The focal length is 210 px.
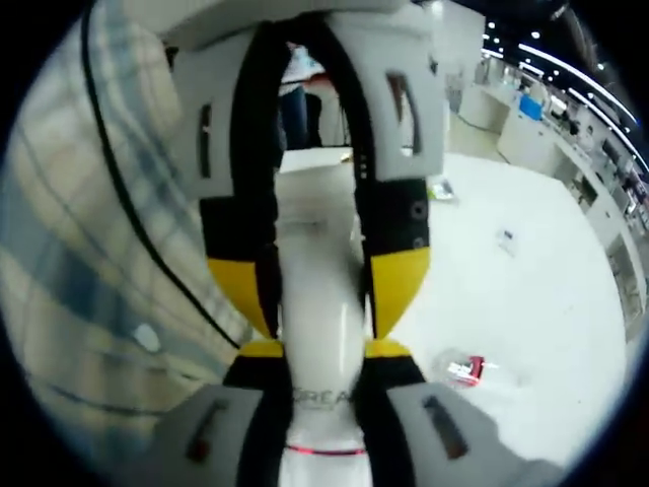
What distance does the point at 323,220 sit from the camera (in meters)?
0.105

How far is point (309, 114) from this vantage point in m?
1.260

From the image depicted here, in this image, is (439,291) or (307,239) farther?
(439,291)

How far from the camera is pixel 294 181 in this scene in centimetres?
12.3

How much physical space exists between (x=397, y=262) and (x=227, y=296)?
0.066m

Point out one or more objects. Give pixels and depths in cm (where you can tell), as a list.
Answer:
- red cap (477, 366): 15.9 cm
- white table (507, 304)

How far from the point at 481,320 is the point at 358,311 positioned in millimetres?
258

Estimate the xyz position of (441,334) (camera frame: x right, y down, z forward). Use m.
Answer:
(0.147, 0.116, 0.220)

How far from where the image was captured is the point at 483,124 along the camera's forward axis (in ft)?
7.594

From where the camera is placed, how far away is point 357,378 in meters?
0.071

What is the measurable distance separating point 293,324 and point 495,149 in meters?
3.259

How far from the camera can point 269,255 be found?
0.079 metres

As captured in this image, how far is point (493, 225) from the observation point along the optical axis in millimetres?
321

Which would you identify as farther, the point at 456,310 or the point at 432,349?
the point at 456,310

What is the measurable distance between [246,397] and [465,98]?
3810mm

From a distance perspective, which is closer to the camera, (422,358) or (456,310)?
(422,358)

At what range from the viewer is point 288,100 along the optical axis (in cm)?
87.1

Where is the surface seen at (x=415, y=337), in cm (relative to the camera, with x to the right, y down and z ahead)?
(11.0, 11.6, 22.3)
